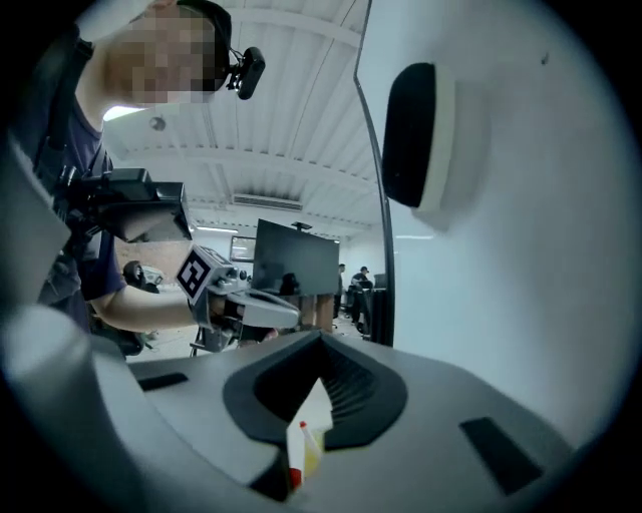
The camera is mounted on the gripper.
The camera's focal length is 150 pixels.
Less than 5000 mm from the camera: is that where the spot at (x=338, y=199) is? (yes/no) yes
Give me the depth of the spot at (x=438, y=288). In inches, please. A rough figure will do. It's roughly 4 in from the lens.
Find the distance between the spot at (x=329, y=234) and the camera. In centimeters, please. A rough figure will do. The depth is 468 cm.
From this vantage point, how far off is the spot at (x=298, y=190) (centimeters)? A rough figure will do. That's 290 cm.
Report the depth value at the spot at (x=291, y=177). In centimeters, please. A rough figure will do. The depth is 248 cm.
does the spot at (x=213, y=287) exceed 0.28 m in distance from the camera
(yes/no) no
